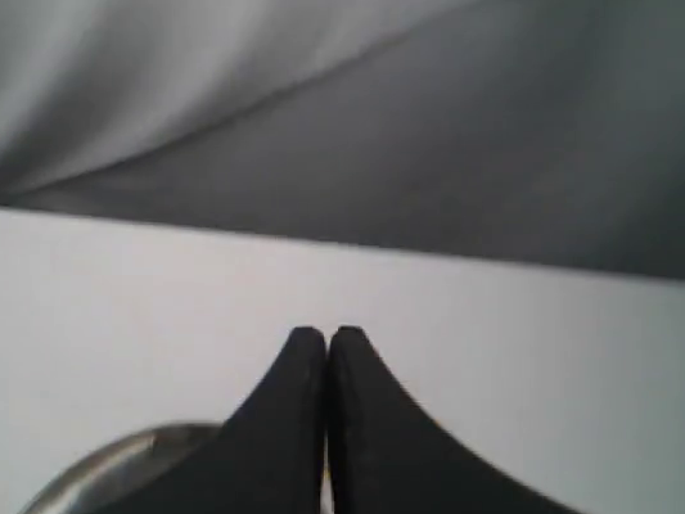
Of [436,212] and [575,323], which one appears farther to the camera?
[436,212]

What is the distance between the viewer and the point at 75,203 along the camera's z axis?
1149 mm

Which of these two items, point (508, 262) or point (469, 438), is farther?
point (508, 262)

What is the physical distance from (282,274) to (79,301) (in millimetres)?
217

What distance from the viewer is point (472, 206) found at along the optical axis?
3.217ft

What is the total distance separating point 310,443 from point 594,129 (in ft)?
2.828

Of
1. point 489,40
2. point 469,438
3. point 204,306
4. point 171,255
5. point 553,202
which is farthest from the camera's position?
point 553,202

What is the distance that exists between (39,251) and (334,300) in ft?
1.203

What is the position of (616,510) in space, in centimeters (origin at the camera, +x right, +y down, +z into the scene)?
(19.3, 17.9, 46.9)

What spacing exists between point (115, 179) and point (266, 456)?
1.095 meters

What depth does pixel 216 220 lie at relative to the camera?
1105 millimetres

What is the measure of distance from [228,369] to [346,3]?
47.3cm

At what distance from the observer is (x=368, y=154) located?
0.946 meters

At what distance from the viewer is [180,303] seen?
25.63 inches

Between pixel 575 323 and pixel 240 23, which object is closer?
pixel 575 323

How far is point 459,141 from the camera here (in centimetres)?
90.3

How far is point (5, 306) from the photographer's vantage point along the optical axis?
2.204 feet

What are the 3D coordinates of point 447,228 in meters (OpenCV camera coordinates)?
(0.168, -0.047, 1.018)

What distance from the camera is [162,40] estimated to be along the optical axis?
2.835 ft

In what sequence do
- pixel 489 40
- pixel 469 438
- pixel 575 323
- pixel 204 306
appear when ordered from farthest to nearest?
pixel 489 40 > pixel 204 306 > pixel 575 323 > pixel 469 438

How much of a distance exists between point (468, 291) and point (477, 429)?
0.150 metres

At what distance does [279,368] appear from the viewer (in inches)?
3.82

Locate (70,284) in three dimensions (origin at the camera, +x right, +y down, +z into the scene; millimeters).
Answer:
(-299, 30, 689)
